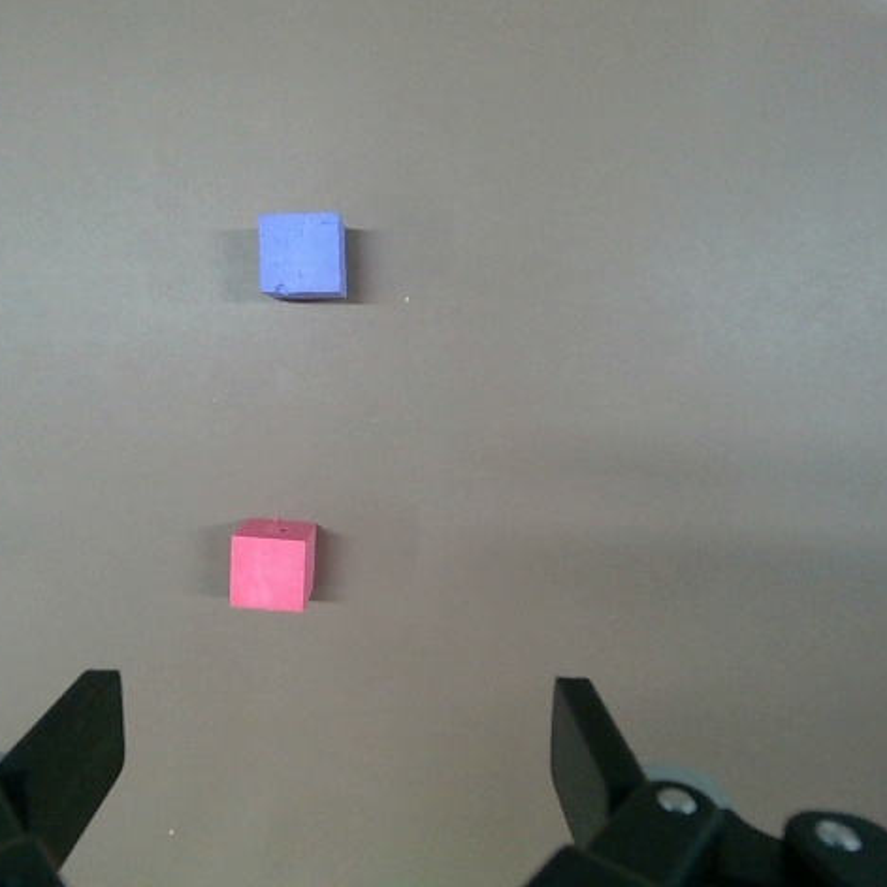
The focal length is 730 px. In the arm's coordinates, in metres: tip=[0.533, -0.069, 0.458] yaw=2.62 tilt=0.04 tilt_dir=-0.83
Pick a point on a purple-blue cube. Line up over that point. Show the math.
Purple-blue cube: at (300, 241)
Where the gripper would land: (392, 473)
Error right in the image ~ -0.064 m
Error up in the image ~ 0.185 m
Image right, in the arm's axes = (cos(yaw), sin(yaw)) = (cos(2.62), sin(2.62)) = (-0.867, 0.498)
Image up, in the arm's axes = (-sin(yaw), cos(yaw)) = (-0.498, -0.867)
Move = error right * image right + error up * image up = -0.064 * (-0.867, 0.498) + 0.185 * (-0.498, -0.867) = (-0.037, -0.192) m
New position = tip + move = (0.533, -0.069) + (-0.037, -0.192) = (0.496, -0.261) m
Length of the move = sqrt((-0.037)**2 + (-0.192)**2) = 0.196 m
Lined up before moving (within 0.02 m)? 0.196 >= 0.02, so no
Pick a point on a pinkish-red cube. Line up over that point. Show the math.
Pinkish-red cube: at (272, 575)
Where the gripper would land: (392, 473)
Error right in the image ~ -0.095 m
Error up in the image ~ -0.073 m
Image right, in the arm's axes = (cos(yaw), sin(yaw)) = (cos(2.62), sin(2.62)) = (-0.867, 0.498)
Image up, in the arm's axes = (-sin(yaw), cos(yaw)) = (-0.498, -0.867)
Move = error right * image right + error up * image up = -0.095 * (-0.867, 0.498) + (-0.073) * (-0.498, -0.867) = (0.119, 0.016) m
New position = tip + move = (0.533, -0.069) + (0.119, 0.016) = (0.652, -0.053) m
Length of the move = sqrt(0.119**2 + 0.016**2) = 0.120 m
Lined up before moving (within 0.02 m)? 0.120 >= 0.02, so no
